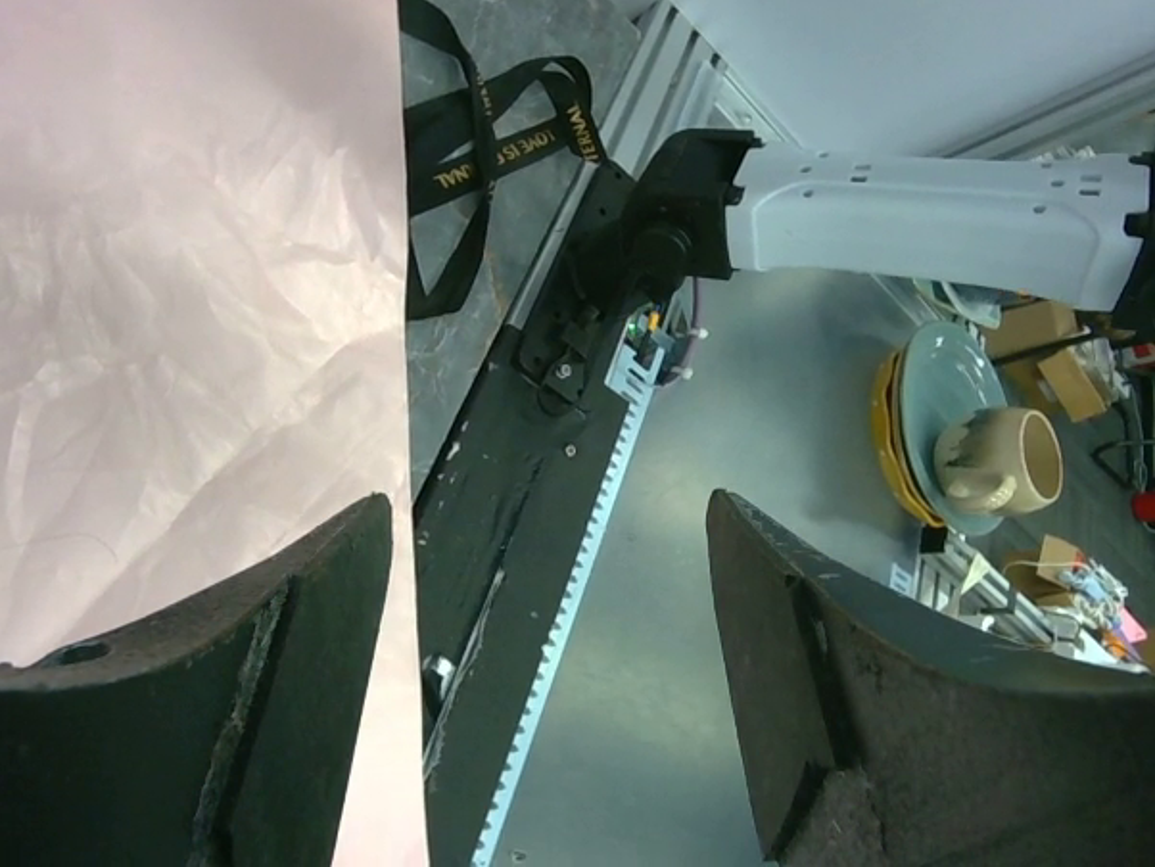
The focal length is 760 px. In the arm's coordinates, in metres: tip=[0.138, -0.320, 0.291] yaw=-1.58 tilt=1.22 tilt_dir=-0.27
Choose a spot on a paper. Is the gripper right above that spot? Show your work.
Paper: at (167, 142)
Going straight down, the gripper lands at: (228, 567)
Error right in the picture ≈ -0.055 m
Error up in the picture ≈ 0.211 m
Picture right, in the arm's axes = (cos(yaw), sin(yaw)) = (cos(-1.58), sin(-1.58)) = (-0.009, -1.000)
Picture up, in the arm's axes = (-sin(yaw), cos(yaw)) = (1.000, -0.009)
Move = error right × picture right + error up × picture up = -0.055 × (-0.009, -1.000) + 0.211 × (1.000, -0.009) = (0.211, 0.053) m
Goal = tip + move = (0.138, -0.320) + (0.211, 0.053) = (0.349, -0.267) m
Distance to move = √(0.211² + 0.053²) = 0.218 m
Lined up (within 0.02 m)? 0.218 ≥ 0.02, so no
